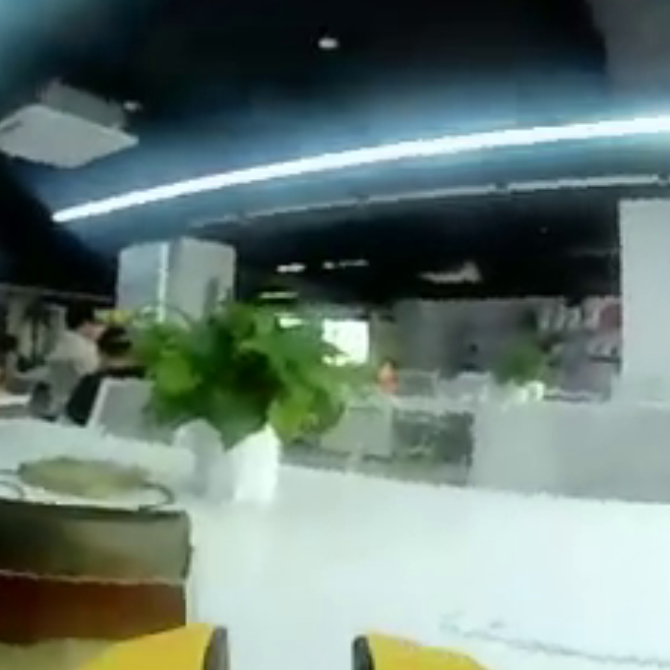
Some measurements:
Estimate the plant at column 243, row 367's real width, not how big it looks in the image. Tell me briefly.
Around 18.3 cm across.
How far back from the lens is the plant at column 243, row 367? Tell me briefly.
That's 90.1 cm.
